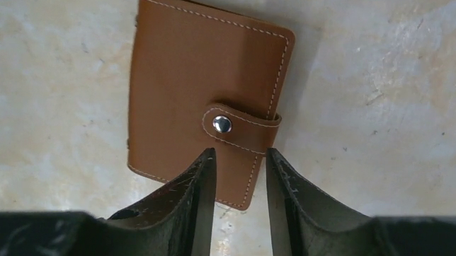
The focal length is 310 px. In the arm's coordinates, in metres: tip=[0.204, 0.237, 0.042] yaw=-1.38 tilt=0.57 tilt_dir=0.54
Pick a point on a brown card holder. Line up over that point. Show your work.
Brown card holder: at (212, 54)
Spot straight below the gripper: (244, 147)
Gap right in the image ≈ -0.016 m
Gap up in the image ≈ 0.046 m
Image right, in the arm's axes = (cos(yaw), sin(yaw)) = (cos(-1.38), sin(-1.38)) = (0.190, -0.982)
Image up, in the arm's axes = (-sin(yaw), cos(yaw)) = (0.982, 0.190)
Move = gap right * image right + gap up * image up = -0.016 * (0.190, -0.982) + 0.046 * (0.982, 0.190) = (0.042, 0.024) m
New position = tip + move = (0.204, 0.237) + (0.042, 0.024) = (0.246, 0.261) m
Distance to move = sqrt(0.042^2 + 0.024^2) = 0.048 m
Lined up already (within 0.02 m)? 0.048 >= 0.02, so no
